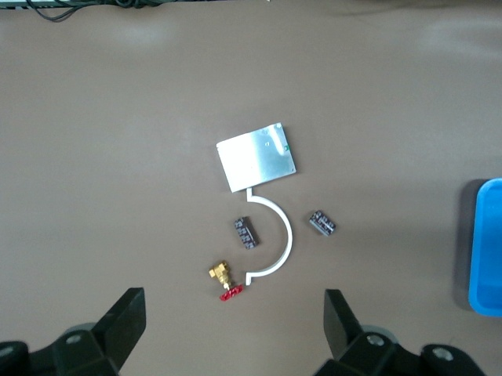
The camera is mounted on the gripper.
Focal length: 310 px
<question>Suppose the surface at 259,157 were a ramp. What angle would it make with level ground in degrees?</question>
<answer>1</answer>
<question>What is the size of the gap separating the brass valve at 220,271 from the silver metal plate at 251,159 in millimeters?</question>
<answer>150</answer>
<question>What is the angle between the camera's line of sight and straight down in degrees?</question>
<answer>7</answer>
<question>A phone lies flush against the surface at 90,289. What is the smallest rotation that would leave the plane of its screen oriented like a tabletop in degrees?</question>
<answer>0</answer>
